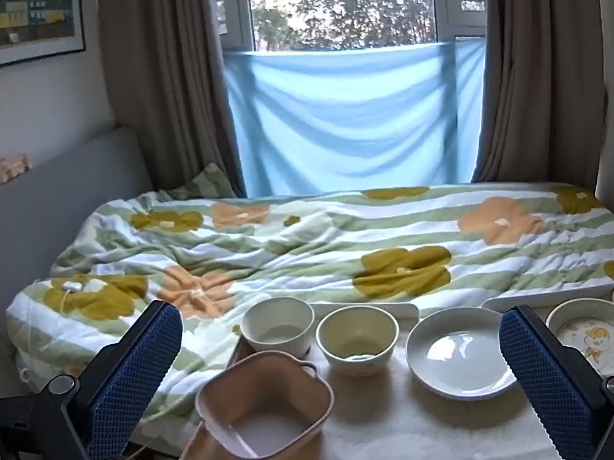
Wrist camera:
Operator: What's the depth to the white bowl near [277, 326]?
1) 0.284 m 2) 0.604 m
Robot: 2)
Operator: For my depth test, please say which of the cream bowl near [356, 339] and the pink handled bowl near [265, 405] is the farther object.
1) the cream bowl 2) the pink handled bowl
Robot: 1)
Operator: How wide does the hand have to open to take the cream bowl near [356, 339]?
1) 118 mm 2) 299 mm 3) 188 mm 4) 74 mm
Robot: 1)
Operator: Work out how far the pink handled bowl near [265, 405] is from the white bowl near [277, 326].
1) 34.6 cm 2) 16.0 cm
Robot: 2)
